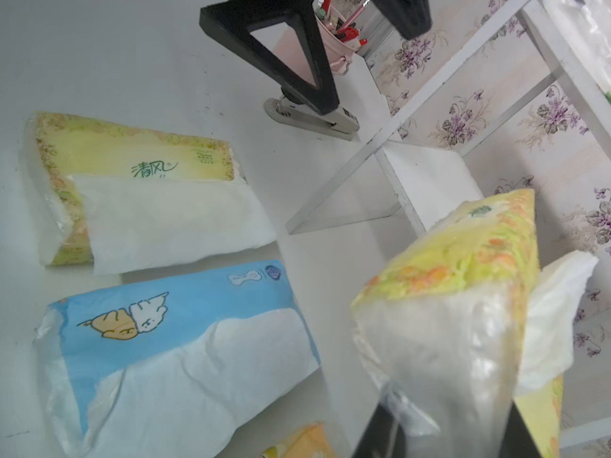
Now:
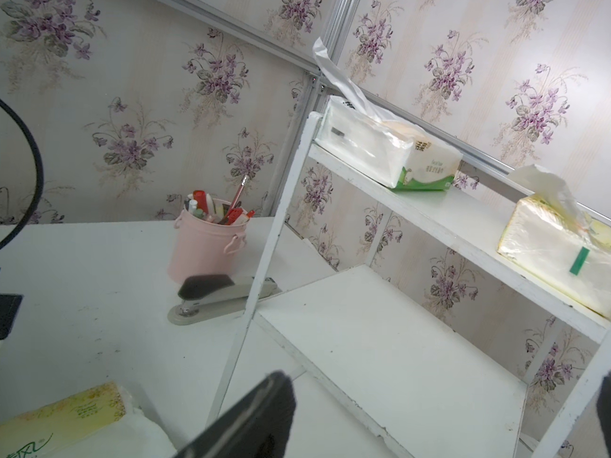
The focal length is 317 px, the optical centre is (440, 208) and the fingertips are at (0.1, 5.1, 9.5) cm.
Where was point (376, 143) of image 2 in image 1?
out of view
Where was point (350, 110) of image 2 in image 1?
out of view
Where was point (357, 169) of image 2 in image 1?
[578, 53]
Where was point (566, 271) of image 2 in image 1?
out of view
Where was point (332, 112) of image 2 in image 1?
out of view
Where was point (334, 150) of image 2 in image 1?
[559, 17]
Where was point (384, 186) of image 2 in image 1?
[601, 90]
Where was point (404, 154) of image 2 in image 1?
out of view
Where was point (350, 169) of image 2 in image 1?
[570, 49]
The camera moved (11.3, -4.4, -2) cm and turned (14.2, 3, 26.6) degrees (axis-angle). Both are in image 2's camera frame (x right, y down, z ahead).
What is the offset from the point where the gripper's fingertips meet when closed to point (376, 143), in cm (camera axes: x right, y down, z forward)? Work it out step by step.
In image 1: out of view, so can't triangulate
Estimated depth ≈ 26.0 cm
Right of the camera ≈ -5.2 cm
Down from the camera ≈ -5.0 cm
Offset = (right, down, depth) − fingertips = (-5.2, -5.0, 26.0) − (0.1, 5.1, 9.5) = (-5.3, -10.1, 16.5) cm
Would closing now pinch that exact spot? no
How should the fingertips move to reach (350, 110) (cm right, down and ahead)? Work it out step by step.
In image 1: out of view, so can't triangulate
Estimated depth ≈ 26.7 cm
Right of the camera ≈ -7.6 cm
Down from the camera ≈ -7.8 cm
Offset = (right, down, depth) − fingertips = (-7.6, -7.8, 26.7) − (0.1, 5.1, 9.5) = (-7.7, -12.9, 17.2) cm
Would closing now pinch that exact spot? no
